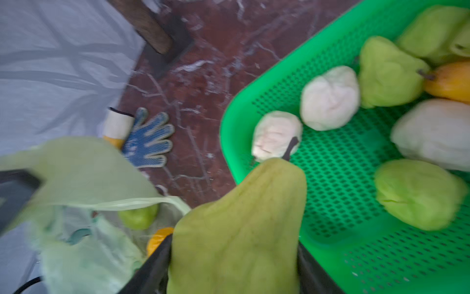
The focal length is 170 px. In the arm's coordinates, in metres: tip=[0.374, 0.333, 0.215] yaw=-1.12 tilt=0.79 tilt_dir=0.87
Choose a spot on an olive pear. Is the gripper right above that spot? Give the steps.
Olive pear: at (239, 229)
Going straight down, the gripper lands at: (230, 242)
Gap right in the picture ≈ 0.011 m
Gap up in the picture ≈ 0.009 m
Picture right, in the arm's axes = (cos(yaw), sin(yaw)) = (cos(-1.12), sin(-1.12)) = (0.436, -0.900)
Picture up, in the arm's axes = (-sin(yaw), cos(yaw)) = (0.900, 0.436)
Move = gap right * picture right + gap up * picture up = 0.011 * (0.436, -0.900) + 0.009 * (0.900, 0.436) = (0.013, -0.006) m
Goal = tip + move = (0.374, 0.333) + (0.013, -0.006) = (0.387, 0.327) m
Length of the move = sqrt(0.013^2 + (-0.006)^2) = 0.014 m
Lined up (within 0.02 m)? 0.014 < 0.02, so yes
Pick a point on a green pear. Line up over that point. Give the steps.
Green pear: at (139, 216)
Going straight down, the gripper lands at: (230, 242)
Gap right in the picture ≈ -0.257 m
Gap up in the picture ≈ -0.019 m, ignoring height (the point only appears above the landing spot because of the viewpoint)
Picture right, in the arm's axes = (cos(yaw), sin(yaw)) = (cos(-1.12), sin(-1.12)) = (0.436, -0.900)
Picture up, in the arm's axes = (-sin(yaw), cos(yaw)) = (0.900, 0.436)
Move = gap right * picture right + gap up * picture up = -0.257 * (0.436, -0.900) + (-0.019) * (0.900, 0.436) = (-0.129, 0.223) m
Goal = tip + move = (0.374, 0.333) + (-0.129, 0.223) = (0.245, 0.556) m
Length of the move = sqrt((-0.129)^2 + 0.223^2) = 0.258 m
Already lined up (within 0.02 m)? 0.258 >= 0.02, so no
